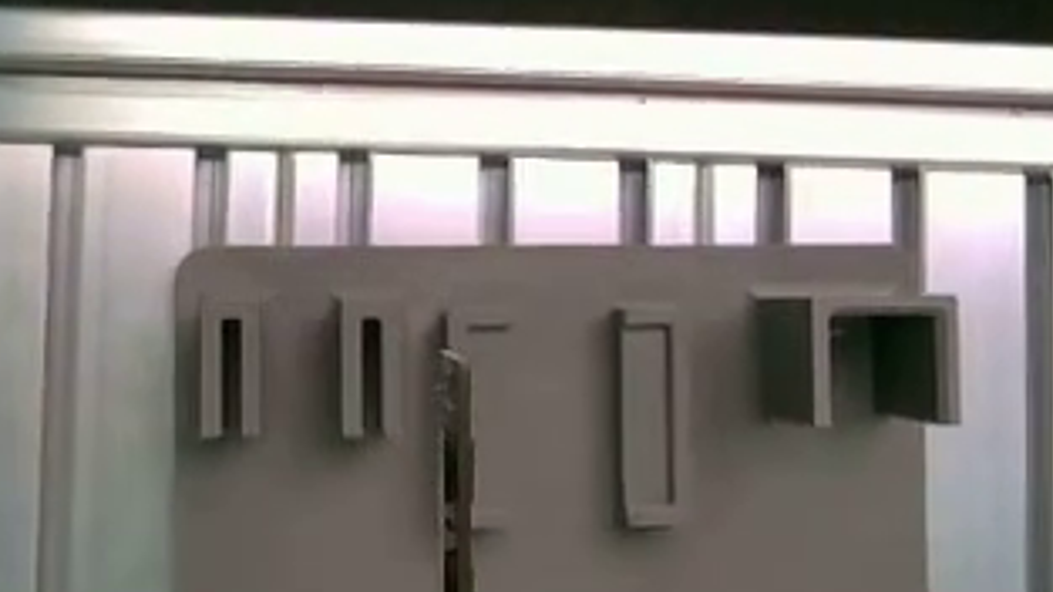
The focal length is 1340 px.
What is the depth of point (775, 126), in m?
0.38
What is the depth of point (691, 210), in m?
0.38
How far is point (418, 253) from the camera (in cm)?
36.7
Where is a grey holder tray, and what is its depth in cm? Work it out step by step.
Location: (701, 556)
Edges: (180, 586), (923, 582)
Span in pixels = √((923 − 180)² + (586 − 582)²) = 743 px
Actual span ≈ 20.5 cm
Distance from the camera = focal length × actual span / span in pixels = 1340 × 20.5 / 743 = 37.0 cm
